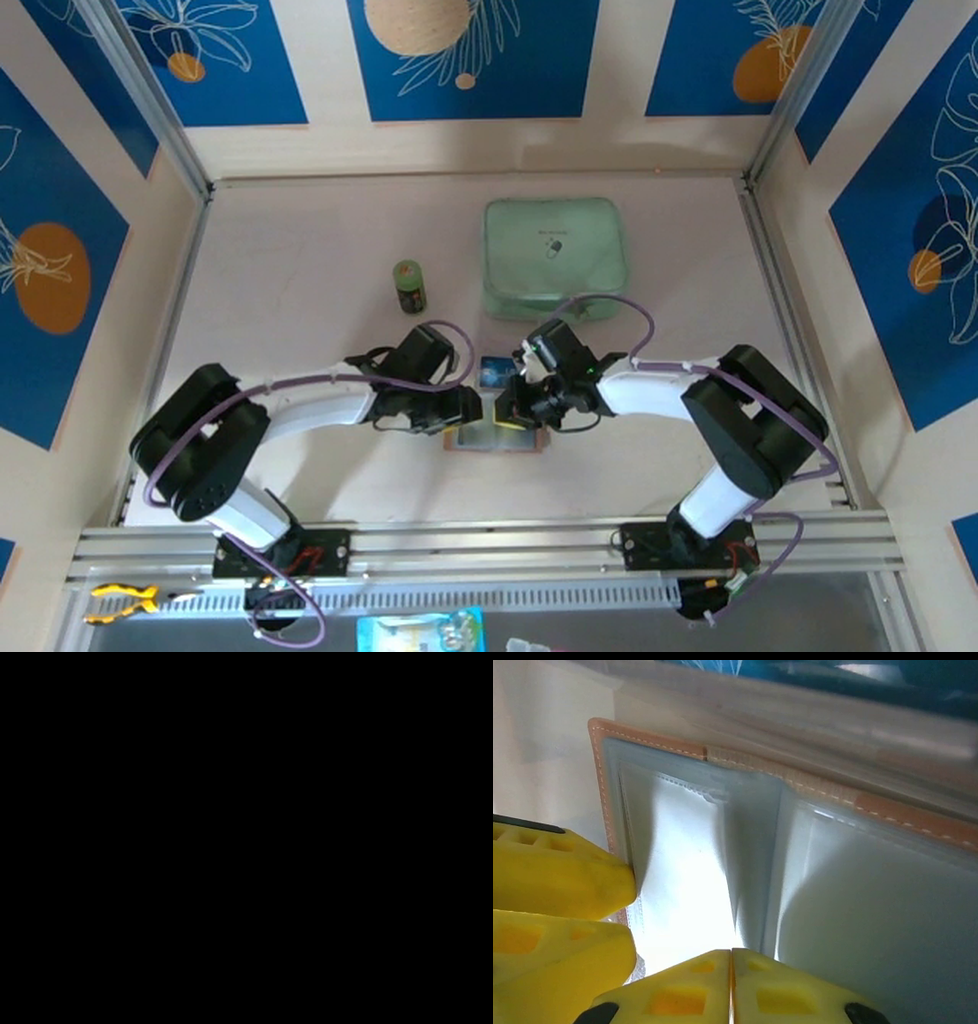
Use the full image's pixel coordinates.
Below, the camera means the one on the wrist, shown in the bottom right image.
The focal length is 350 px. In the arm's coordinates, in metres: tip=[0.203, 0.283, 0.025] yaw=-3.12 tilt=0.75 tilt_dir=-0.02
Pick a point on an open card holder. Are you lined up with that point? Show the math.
Open card holder: at (860, 885)
Where the gripper would land if lowered straight down: (761, 940)
Gap right in the picture ≈ 0.026 m
Gap up in the picture ≈ 0.029 m
Picture right, in the arm's axes = (cos(yaw), sin(yaw)) = (cos(-3.12), sin(-3.12)) = (-1.000, -0.022)
Picture up, in the arm's axes = (-sin(yaw), cos(yaw)) = (0.022, -1.000)
Move = gap right · picture right + gap up · picture up = 0.026 · (-1.000, -0.022) + 0.029 · (0.022, -1.000) = (-0.025, -0.030) m
Target = tip + move = (0.203, 0.283) + (-0.025, -0.030) = (0.178, 0.253) m
Distance to move = √((-0.025)² + (-0.030)²) = 0.039 m
Lined up (within 0.02 m)? 0.039 ≥ 0.02, so no
